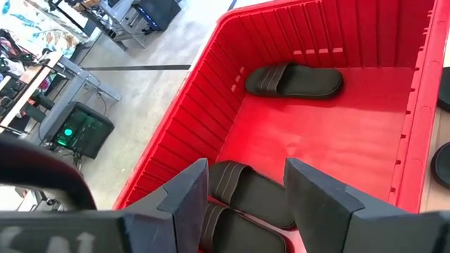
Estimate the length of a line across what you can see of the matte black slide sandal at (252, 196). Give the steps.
True size ≈ 8.7 cm
Endpoints: (246, 212), (261, 175)
Size in the image = √((261 - 246)² + (212 - 175)²) = 40 px
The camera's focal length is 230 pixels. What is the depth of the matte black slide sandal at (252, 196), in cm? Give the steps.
Depth = focal length · true size / size in the image = 230 · 8.7 / 40 = 50.0 cm
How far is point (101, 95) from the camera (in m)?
3.053
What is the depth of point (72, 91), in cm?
258.2
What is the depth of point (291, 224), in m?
0.435
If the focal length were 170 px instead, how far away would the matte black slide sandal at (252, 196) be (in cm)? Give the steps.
Depth = focal length · true size / size in the image = 170 · 8.7 / 40 = 37.0 cm
